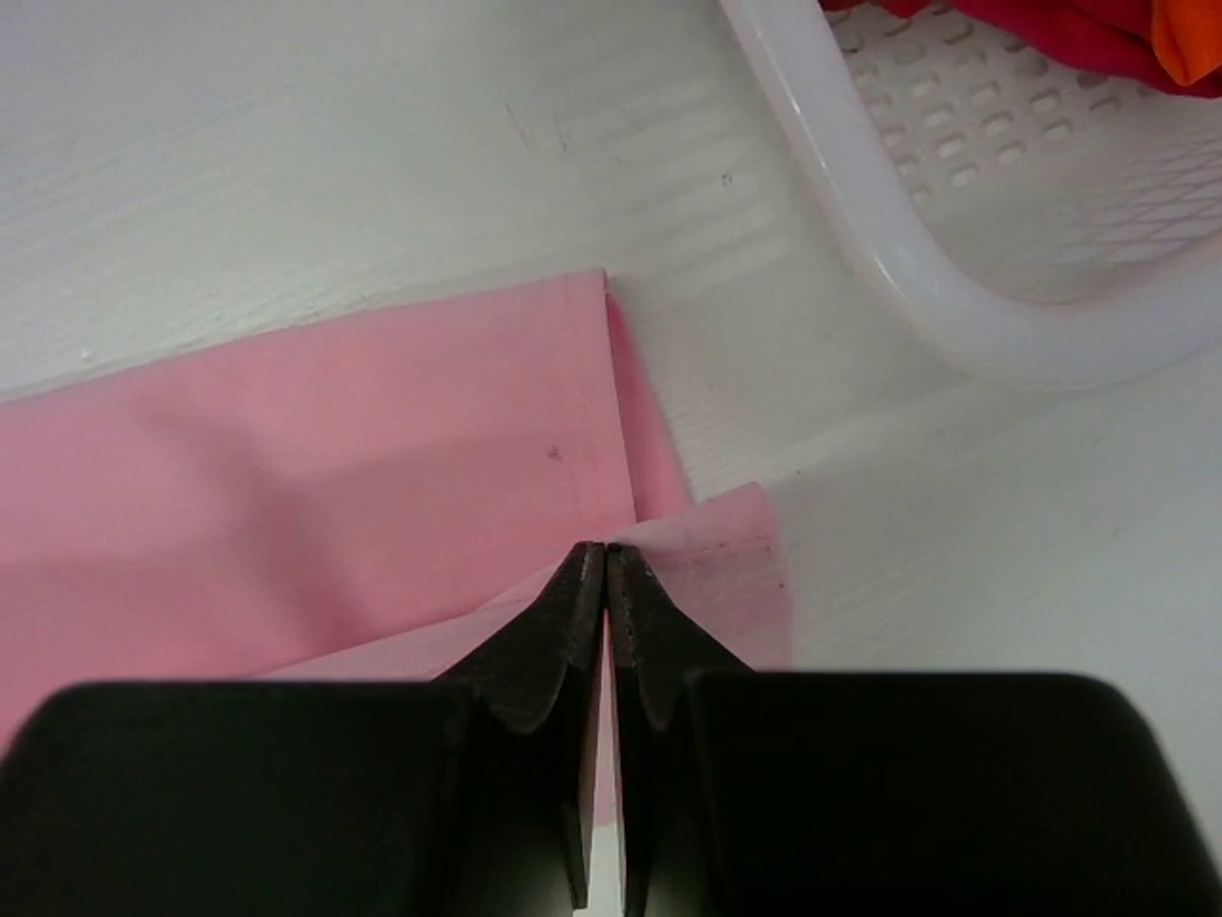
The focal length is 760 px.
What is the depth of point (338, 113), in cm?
21.2
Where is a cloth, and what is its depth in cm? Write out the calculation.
Location: (270, 501)
Edge pixels: (268, 335), (352, 647)
Apparent size = sqrt((352 - 268)^2 + (647 - 335)^2) = 323 px
True size: about 9.2 cm
Depth = focal length * true size / apparent size = 760 * 9.2 / 323 = 21.6 cm
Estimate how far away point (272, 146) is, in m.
0.211
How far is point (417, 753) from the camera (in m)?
0.032
